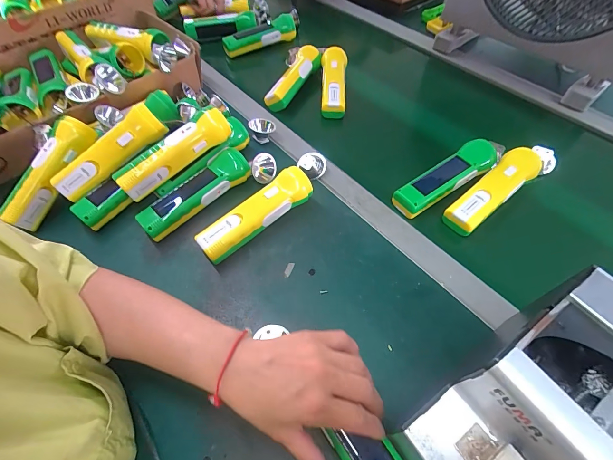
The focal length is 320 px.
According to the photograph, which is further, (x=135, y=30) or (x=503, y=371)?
(x=135, y=30)

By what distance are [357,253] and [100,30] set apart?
1.941 feet

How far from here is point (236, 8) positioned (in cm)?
76.0

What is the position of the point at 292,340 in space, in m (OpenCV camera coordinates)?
(-0.012, 0.092, 0.265)

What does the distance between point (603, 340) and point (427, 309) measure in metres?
0.156

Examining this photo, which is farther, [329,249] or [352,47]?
[352,47]

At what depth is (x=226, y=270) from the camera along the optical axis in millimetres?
399

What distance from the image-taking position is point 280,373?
0.237 meters

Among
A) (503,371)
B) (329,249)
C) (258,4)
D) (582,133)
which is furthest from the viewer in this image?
(258,4)

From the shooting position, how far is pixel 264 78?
2.498ft

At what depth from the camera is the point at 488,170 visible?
455mm

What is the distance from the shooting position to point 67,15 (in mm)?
581

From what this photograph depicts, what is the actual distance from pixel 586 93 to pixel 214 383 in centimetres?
72.6

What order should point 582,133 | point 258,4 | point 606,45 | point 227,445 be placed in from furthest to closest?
point 258,4 → point 582,133 → point 606,45 → point 227,445

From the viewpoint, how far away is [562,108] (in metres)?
0.572

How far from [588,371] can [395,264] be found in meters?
0.197

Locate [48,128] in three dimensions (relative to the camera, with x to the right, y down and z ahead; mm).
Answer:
(-375, -148, 459)

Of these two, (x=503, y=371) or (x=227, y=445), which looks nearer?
(x=503, y=371)

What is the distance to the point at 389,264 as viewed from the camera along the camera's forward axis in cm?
39.4

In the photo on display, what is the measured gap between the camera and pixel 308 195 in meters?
0.435

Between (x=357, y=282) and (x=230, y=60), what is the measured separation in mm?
621

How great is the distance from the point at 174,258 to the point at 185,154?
140 millimetres

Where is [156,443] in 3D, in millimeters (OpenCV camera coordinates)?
(-141, 201, 297)
